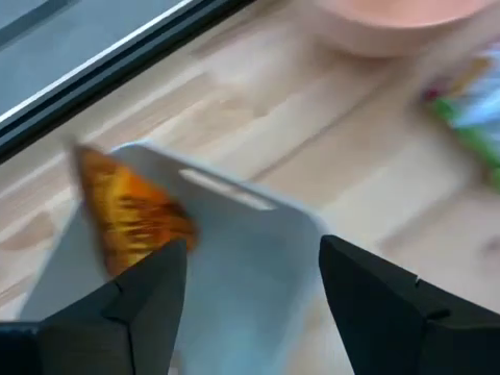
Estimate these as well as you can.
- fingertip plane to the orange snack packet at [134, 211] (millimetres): 71
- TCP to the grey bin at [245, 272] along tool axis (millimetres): 115
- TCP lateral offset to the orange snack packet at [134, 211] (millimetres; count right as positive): -58
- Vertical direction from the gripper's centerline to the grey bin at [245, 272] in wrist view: down
